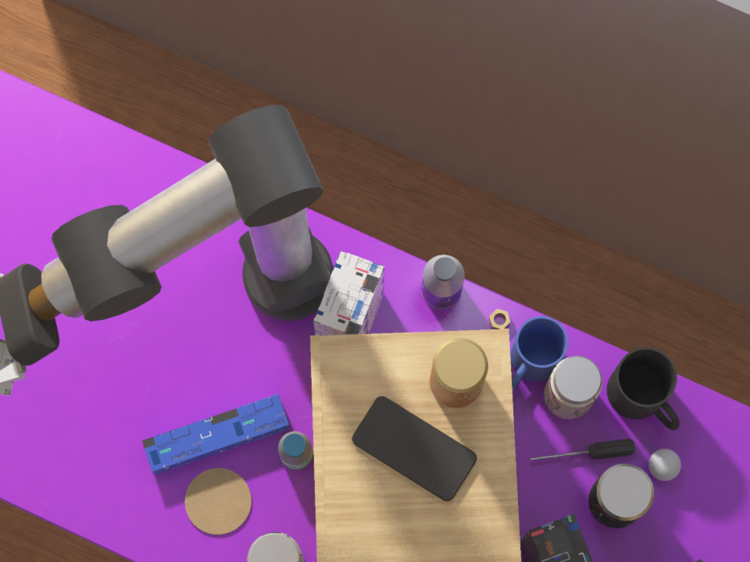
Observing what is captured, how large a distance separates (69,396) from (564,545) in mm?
714

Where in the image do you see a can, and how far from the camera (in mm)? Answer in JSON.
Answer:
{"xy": [458, 372], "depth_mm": 2343}

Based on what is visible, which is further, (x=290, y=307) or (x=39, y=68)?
(x=39, y=68)

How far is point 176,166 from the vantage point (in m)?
2.772

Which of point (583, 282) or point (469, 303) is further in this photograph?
point (583, 282)

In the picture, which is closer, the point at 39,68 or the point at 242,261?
the point at 242,261

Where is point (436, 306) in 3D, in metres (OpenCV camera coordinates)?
(0.084, 0.035, 2.711)

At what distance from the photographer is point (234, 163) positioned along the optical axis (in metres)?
2.150

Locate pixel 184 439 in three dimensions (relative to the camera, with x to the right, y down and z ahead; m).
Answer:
(-0.254, 0.211, 2.651)

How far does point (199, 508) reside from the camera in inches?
104.90

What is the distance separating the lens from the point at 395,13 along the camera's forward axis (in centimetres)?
290.1

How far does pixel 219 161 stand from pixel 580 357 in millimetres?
637

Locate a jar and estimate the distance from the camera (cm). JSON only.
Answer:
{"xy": [573, 387], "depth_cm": 257.1}

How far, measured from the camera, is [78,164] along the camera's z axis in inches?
109.14

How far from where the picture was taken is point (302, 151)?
2167 millimetres

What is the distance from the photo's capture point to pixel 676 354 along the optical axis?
3.504m

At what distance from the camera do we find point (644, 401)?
2.697 m

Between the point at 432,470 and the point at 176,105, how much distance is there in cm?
136.1

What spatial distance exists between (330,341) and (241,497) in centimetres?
31.5
